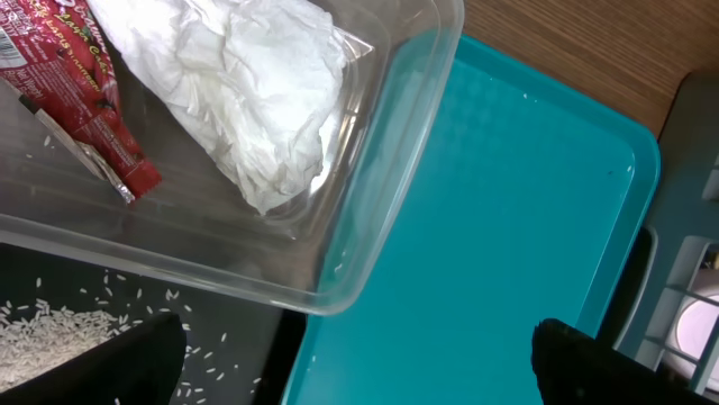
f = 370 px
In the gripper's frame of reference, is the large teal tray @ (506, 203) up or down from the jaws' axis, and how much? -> down 7.5 centimeters
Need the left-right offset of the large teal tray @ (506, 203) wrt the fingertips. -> right 13.3 centimeters
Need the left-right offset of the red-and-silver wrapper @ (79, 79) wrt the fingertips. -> left 15.5 centimeters
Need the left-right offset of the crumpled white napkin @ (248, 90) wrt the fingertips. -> left 6.8 centimeters
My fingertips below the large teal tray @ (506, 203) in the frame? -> yes
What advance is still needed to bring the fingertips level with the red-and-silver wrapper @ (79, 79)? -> 13.8 centimeters
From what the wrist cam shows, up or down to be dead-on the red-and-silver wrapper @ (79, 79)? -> up
